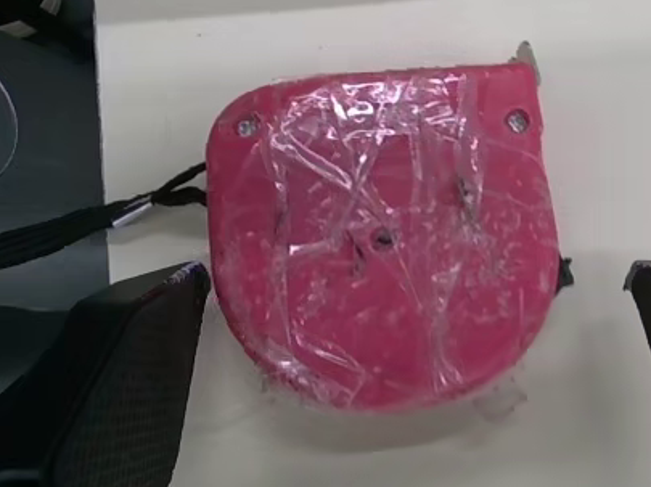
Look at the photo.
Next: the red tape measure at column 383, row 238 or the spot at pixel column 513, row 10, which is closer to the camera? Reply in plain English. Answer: Looks like the red tape measure at column 383, row 238.
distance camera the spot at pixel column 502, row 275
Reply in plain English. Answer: The camera is 9.4 centimeters from the spot at pixel column 502, row 275.
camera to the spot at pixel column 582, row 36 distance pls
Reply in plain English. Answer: It's about 11.8 centimeters away.
